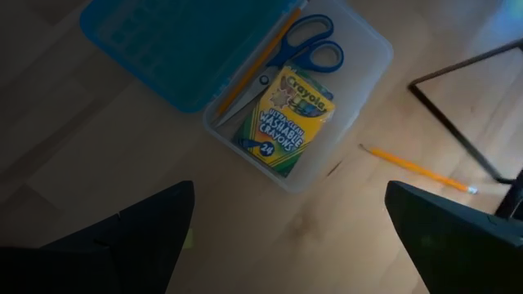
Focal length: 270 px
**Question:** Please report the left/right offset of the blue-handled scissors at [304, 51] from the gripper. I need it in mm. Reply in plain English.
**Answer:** About 39 millimeters to the right, I think.

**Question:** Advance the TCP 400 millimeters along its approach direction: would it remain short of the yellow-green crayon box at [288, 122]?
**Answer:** No

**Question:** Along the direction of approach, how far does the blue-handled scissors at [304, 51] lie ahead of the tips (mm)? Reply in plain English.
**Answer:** The blue-handled scissors at [304, 51]: 250 millimeters.

